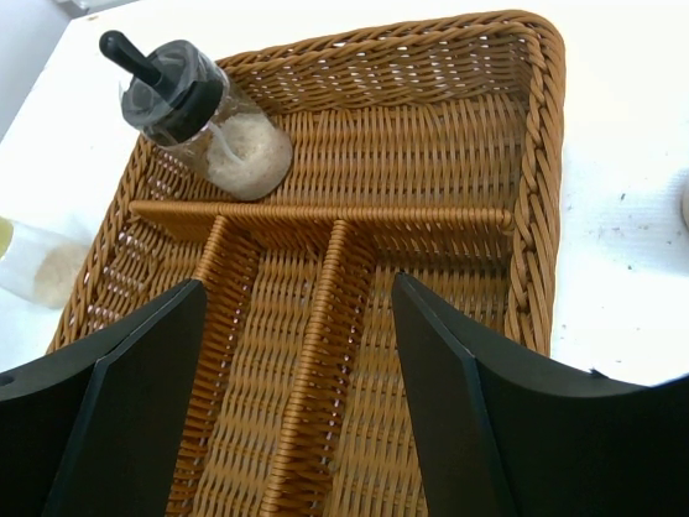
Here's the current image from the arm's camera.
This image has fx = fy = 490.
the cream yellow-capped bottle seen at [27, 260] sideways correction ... left: 22.0 cm
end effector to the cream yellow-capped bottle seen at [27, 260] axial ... 14.4 cm
